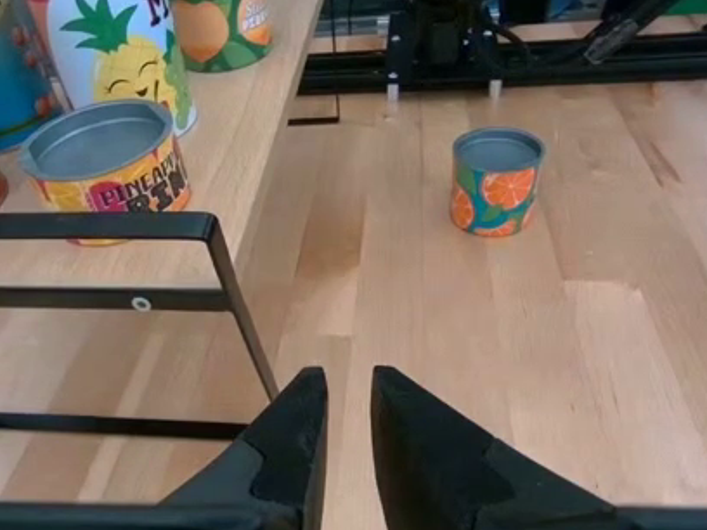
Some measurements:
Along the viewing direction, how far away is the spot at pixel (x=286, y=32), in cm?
about 38.9 cm
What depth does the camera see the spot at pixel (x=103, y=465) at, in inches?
about 12.0 in
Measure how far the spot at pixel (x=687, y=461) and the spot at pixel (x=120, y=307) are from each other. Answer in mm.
about 288 mm
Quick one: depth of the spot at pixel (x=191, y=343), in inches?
about 14.6 in
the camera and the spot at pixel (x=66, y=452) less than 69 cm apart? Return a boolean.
true
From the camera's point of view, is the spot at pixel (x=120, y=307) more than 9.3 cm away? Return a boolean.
true
